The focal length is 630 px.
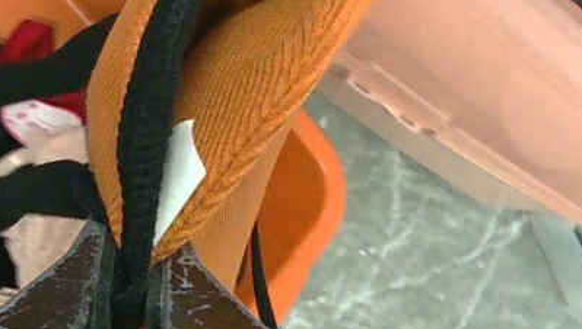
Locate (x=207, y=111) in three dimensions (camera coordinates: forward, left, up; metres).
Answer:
(0.114, 0.015, 0.010)

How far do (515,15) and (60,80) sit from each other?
253 millimetres

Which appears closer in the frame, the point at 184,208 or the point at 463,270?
the point at 184,208

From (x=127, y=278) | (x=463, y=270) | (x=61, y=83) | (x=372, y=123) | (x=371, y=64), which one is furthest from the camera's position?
(x=463, y=270)

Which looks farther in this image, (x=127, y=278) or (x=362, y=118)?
(x=362, y=118)

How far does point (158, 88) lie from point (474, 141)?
39.9 centimetres

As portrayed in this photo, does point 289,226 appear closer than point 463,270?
Yes

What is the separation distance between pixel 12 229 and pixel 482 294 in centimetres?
46.1

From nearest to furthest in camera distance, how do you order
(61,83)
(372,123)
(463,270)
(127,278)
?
(127,278) → (61,83) → (372,123) → (463,270)

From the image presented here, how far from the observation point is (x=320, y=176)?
42.6cm

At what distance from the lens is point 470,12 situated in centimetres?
36.3

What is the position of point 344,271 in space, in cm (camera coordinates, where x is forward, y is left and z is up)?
(55.6, -4.3, -9.1)

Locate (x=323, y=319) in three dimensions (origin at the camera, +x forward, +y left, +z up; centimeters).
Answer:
(54.2, -2.4, -12.9)

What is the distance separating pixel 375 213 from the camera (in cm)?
57.4

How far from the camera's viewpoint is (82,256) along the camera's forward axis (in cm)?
10.3

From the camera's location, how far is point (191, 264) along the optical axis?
0.104 meters

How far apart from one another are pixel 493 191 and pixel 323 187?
0.658ft

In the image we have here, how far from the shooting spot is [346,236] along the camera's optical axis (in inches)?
21.97

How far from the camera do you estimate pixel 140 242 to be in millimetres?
106

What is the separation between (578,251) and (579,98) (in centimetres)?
28.0

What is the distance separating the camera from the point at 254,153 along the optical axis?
0.112 meters

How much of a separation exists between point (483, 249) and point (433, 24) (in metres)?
0.314

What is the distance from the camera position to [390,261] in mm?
580
